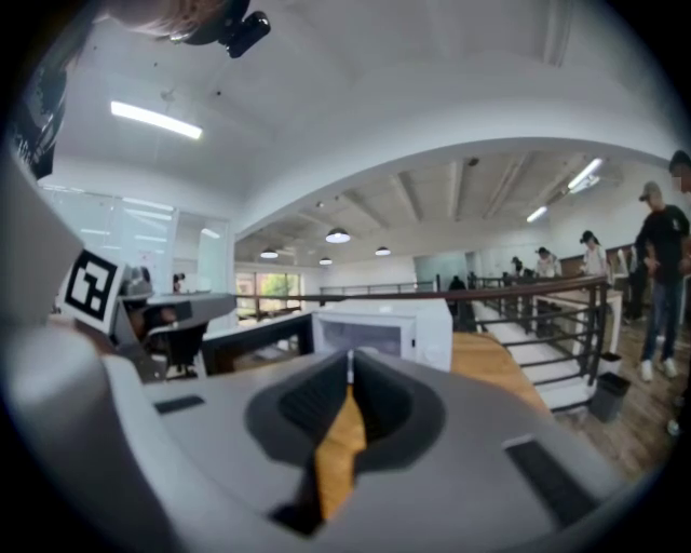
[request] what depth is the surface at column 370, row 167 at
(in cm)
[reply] 133.1
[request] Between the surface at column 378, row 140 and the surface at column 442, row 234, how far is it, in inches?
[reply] 174.3
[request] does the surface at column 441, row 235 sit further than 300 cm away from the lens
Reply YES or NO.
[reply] YES
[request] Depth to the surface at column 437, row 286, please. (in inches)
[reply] 191.4
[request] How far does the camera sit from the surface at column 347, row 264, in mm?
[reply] 5970
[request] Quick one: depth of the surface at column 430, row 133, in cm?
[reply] 105.0
